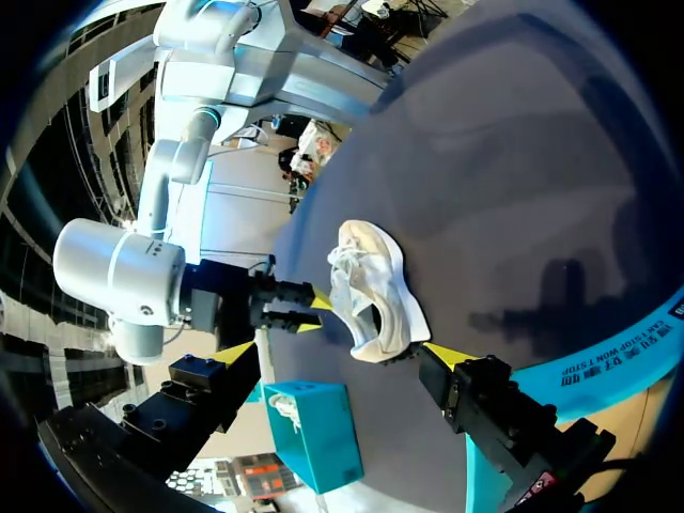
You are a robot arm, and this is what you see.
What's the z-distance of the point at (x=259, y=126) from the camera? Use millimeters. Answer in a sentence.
Relative to the camera, the point at (x=259, y=126) sits at a depth of 2602 mm.
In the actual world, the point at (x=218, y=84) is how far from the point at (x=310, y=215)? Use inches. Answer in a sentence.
The point at (x=218, y=84) and the point at (x=310, y=215) are 21.2 in apart.
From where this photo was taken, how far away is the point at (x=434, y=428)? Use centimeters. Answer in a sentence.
The z-distance from the camera to the point at (x=434, y=428) is 28.5 cm.
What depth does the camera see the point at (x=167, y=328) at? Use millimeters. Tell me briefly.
The point at (x=167, y=328) is at a depth of 1693 mm.
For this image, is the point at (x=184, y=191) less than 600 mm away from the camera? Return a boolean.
False
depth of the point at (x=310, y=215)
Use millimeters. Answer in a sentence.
Measured from the camera, the point at (x=310, y=215) is 747 mm away.
